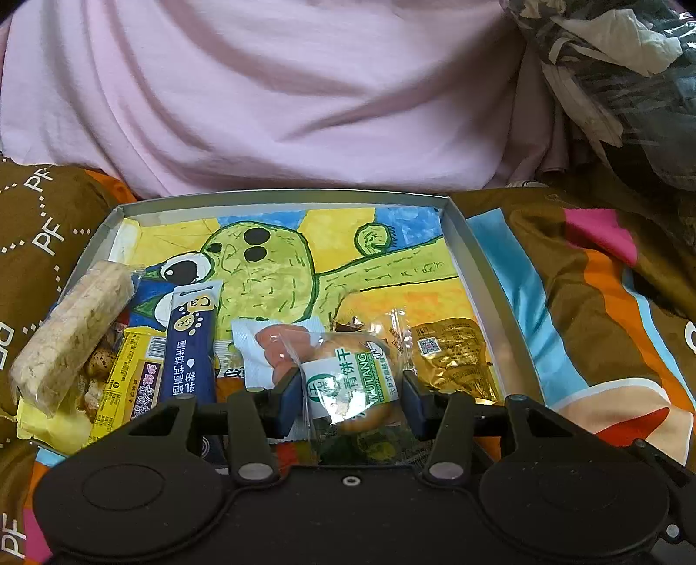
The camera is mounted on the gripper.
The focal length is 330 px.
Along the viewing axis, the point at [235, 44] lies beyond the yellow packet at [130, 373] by 9.8 cm.
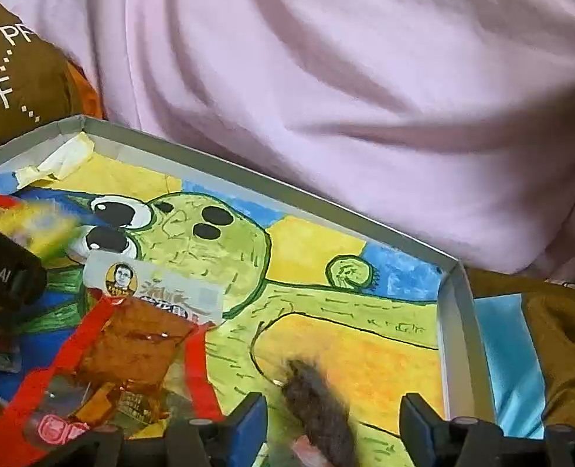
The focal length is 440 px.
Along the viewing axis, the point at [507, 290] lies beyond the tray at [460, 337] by 8.2 cm.
